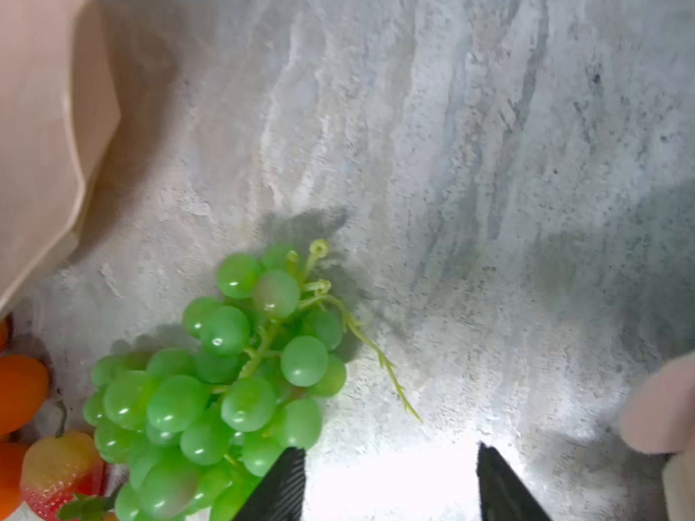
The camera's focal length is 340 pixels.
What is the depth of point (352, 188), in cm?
16.4
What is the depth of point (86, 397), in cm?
21.7
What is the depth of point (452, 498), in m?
0.155
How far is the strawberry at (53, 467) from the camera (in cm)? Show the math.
True size ≈ 4.1 cm
Edge pixels: (28, 450), (90, 494)
Size in the image = √((90 − 28)² + (494 − 450)²) = 76 px
Depth = focal length × true size / size in the image = 340 × 4.1 / 76 = 18.3 cm
